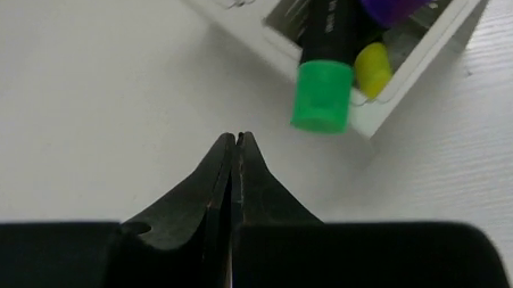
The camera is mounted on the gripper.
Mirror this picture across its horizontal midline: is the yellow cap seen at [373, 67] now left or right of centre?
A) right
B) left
A)
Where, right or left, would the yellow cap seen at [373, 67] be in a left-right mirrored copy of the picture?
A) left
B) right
A)
